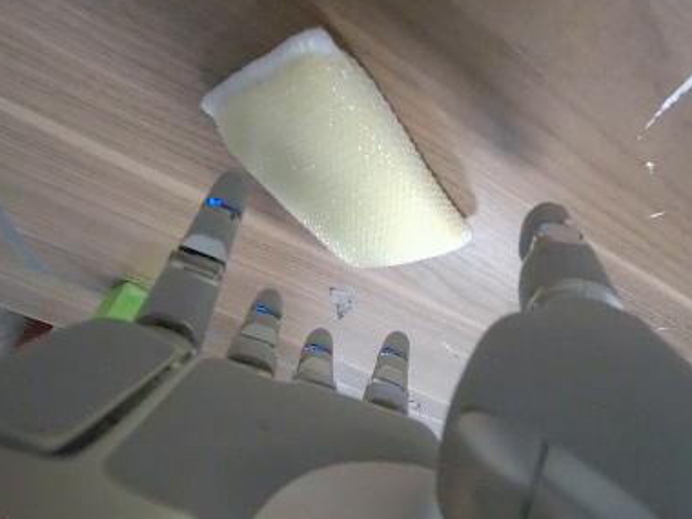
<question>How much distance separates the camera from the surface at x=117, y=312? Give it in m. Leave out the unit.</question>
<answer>0.387</answer>
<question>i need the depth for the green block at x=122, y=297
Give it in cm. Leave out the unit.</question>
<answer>39.4</answer>
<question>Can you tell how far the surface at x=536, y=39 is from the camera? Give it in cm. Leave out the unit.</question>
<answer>11.9</answer>
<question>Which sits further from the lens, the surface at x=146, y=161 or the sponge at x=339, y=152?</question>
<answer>surface at x=146, y=161</answer>
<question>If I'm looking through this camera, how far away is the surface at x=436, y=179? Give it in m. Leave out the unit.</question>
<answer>0.175</answer>
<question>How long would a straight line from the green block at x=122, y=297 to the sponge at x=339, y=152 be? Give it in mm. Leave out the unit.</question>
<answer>316</answer>
